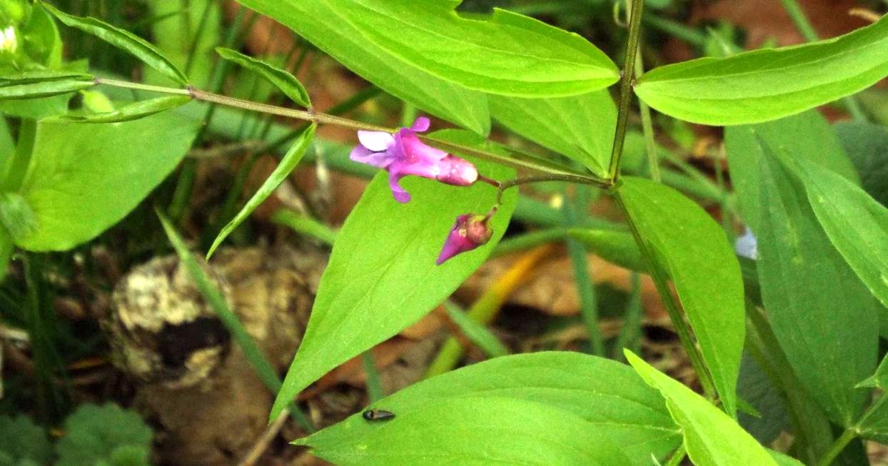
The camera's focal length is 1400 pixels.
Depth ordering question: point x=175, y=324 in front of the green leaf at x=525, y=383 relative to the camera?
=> no
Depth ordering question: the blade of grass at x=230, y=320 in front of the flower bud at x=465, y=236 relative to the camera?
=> no
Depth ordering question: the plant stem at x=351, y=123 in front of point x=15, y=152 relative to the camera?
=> yes
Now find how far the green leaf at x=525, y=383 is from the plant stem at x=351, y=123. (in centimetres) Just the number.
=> 4.2
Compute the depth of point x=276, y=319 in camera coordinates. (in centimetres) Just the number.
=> 29.4
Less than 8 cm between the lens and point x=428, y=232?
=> no
